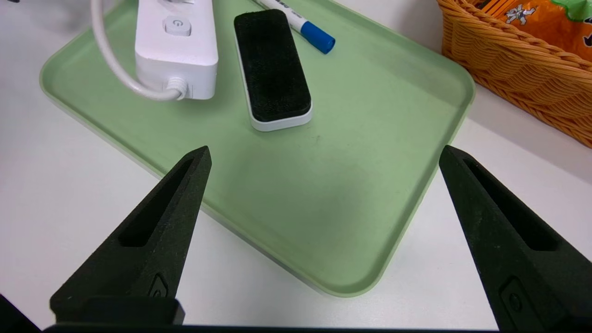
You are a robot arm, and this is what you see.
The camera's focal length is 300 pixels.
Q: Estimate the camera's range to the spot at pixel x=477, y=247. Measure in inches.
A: Estimated at 3.5 inches.
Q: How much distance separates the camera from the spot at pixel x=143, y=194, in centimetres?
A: Estimated at 26.9 centimetres.
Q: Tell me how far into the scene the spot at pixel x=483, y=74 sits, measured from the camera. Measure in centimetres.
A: That's 30.5 centimetres.
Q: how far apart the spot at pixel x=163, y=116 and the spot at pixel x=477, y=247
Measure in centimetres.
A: Estimated: 28.8 centimetres.
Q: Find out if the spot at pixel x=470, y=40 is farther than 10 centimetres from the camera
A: yes
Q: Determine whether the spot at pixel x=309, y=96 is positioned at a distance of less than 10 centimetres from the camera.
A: no
